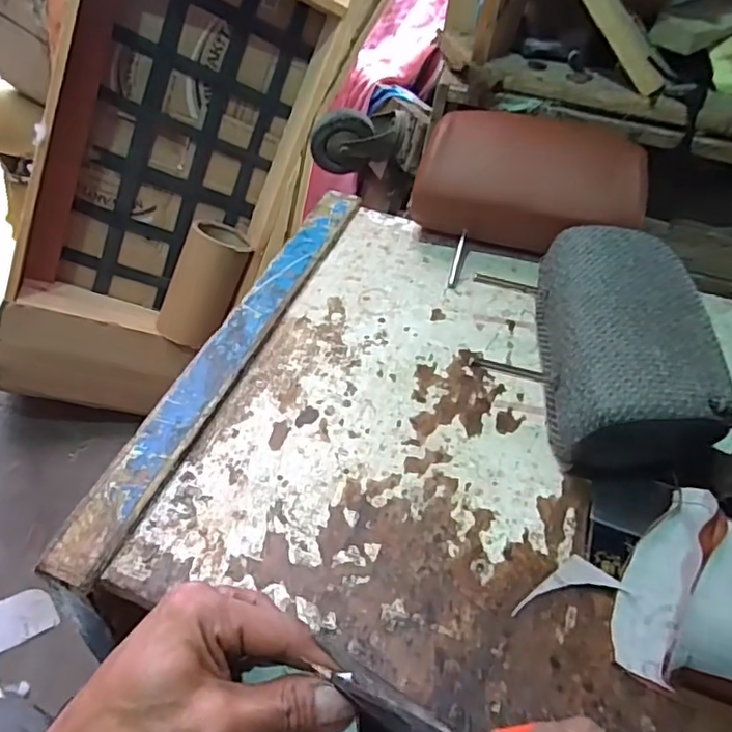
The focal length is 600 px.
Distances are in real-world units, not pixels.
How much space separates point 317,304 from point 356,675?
0.470 meters

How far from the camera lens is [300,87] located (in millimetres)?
1188

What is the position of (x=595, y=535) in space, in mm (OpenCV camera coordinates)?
(193, 144, 517)

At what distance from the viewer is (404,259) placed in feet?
2.489

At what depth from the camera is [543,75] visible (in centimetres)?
72.9

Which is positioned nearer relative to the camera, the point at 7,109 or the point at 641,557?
the point at 641,557

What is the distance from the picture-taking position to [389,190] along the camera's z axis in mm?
1084

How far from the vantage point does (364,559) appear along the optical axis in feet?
1.582

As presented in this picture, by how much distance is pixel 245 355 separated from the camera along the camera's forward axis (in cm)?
61.3

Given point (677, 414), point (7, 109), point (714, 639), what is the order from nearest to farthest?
1. point (714, 639)
2. point (677, 414)
3. point (7, 109)

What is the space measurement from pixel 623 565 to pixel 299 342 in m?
0.366

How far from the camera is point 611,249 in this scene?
23.95 inches

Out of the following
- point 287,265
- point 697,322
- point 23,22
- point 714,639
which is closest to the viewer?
point 714,639

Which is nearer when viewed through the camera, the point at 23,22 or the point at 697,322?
the point at 697,322

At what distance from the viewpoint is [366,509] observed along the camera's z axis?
514 millimetres

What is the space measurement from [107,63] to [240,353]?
2.630ft

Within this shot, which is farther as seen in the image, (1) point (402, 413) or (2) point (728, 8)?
(2) point (728, 8)

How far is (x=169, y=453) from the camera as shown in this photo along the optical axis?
0.522 metres

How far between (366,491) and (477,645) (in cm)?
14.9

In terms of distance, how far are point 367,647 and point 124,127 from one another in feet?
3.582

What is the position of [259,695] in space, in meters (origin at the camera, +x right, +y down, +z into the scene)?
(-0.046, 0.143, 0.256)

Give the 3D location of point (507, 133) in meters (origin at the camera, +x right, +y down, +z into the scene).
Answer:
(0.156, -0.258, 0.684)

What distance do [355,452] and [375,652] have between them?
17.6 cm
